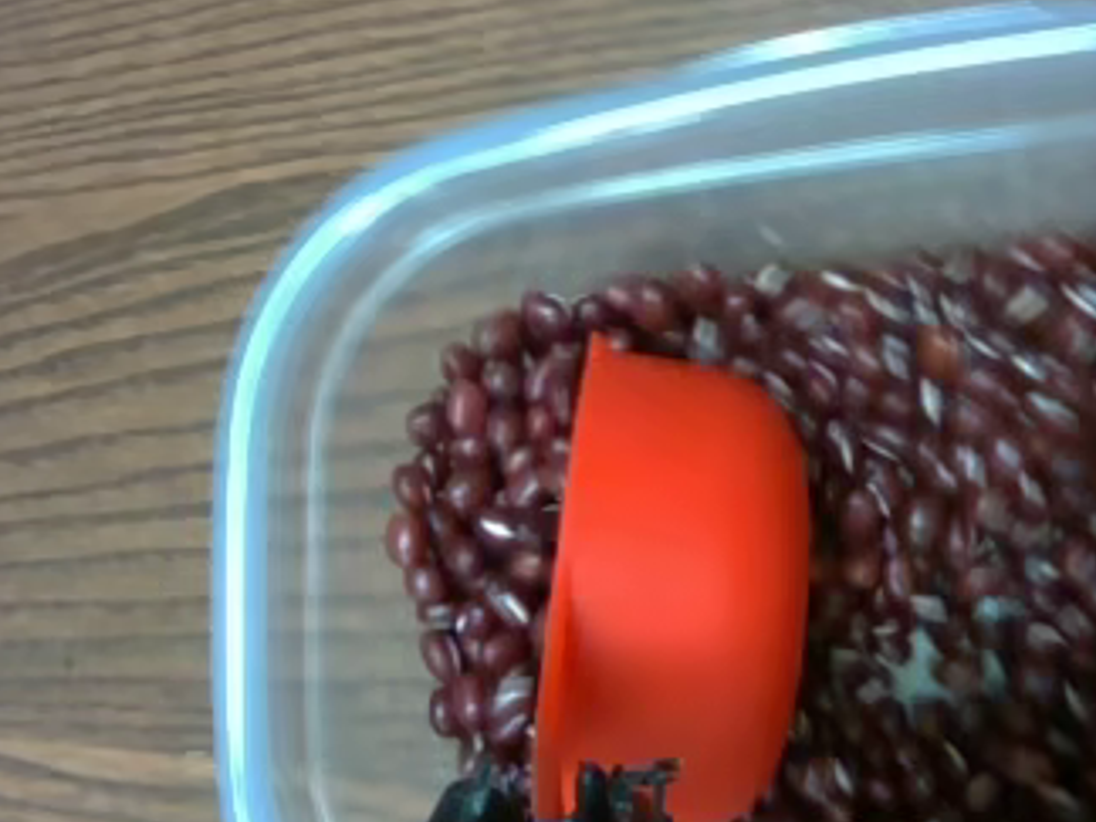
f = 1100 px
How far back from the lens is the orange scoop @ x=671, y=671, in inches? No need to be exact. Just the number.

5

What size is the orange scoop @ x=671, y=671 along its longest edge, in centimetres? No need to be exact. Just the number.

5

